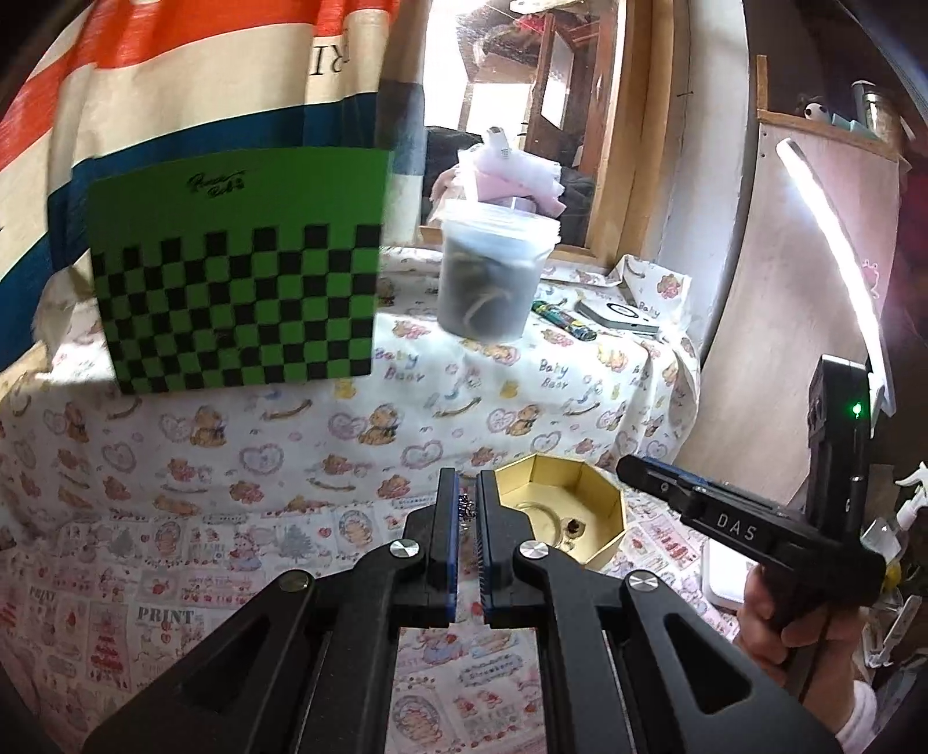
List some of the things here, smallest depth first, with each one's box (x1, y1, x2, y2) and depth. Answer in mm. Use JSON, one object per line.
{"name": "green checkered board", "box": [89, 149, 386, 394], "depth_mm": 155}
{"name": "translucent plastic bucket", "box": [438, 200, 560, 343], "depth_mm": 244}
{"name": "white rectangular device", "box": [701, 539, 756, 611], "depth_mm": 254}
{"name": "yellow octagonal box", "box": [495, 454, 625, 570], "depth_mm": 321}
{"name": "white rectangular device", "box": [577, 299, 660, 336], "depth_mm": 367}

